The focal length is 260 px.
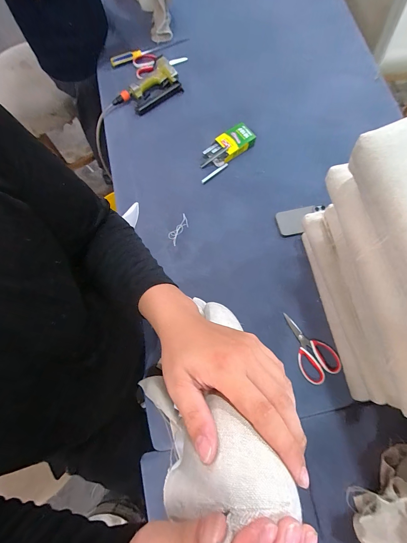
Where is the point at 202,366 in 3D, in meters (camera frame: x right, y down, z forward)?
(-0.001, 0.085, 0.233)

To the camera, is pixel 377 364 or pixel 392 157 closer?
pixel 392 157

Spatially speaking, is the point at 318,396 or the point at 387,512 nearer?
the point at 387,512

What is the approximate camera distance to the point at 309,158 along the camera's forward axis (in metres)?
0.91

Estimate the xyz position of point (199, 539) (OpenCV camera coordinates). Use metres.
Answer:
(-0.002, 0.152, 0.149)

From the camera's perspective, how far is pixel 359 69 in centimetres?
98.5

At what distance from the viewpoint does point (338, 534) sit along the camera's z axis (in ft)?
1.91

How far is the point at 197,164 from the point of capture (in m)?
0.87

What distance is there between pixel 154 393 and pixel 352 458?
0.50 metres

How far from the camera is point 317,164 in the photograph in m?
0.90

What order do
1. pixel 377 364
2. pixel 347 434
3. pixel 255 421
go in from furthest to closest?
1. pixel 347 434
2. pixel 377 364
3. pixel 255 421

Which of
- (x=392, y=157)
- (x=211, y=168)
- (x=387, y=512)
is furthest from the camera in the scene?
(x=211, y=168)

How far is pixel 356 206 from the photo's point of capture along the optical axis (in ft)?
1.55

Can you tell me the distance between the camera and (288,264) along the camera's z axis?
0.76 m

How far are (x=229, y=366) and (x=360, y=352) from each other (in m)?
0.51

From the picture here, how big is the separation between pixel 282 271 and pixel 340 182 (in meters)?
0.32

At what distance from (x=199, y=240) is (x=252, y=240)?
0.16m

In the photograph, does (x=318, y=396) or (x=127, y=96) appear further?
(x=127, y=96)

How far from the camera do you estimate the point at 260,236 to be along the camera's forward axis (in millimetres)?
800

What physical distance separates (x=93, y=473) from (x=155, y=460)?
14.6cm

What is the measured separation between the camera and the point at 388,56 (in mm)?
1385

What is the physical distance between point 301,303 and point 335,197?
1.046 ft

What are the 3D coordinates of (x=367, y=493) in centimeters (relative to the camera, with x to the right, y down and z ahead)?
(36.9, 49.9, 58.9)
